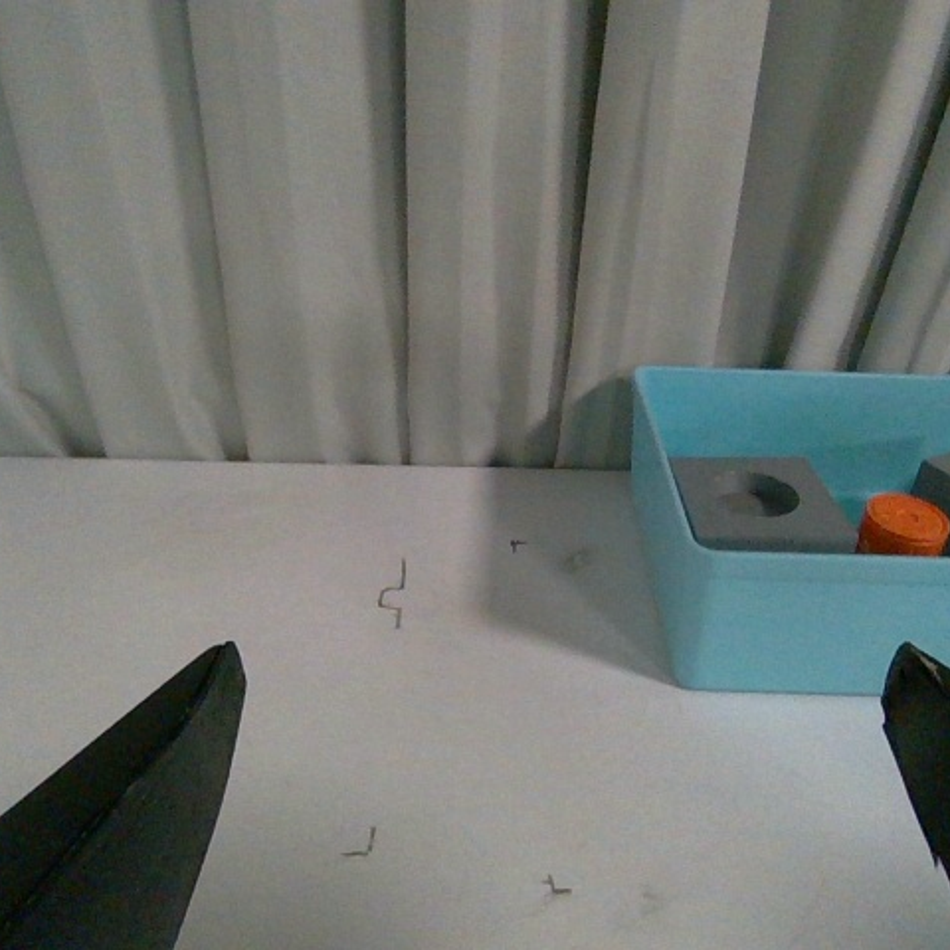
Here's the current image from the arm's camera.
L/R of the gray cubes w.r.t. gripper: right
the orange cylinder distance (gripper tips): 42.2 centimeters
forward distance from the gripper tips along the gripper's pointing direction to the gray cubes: 34.0 centimeters
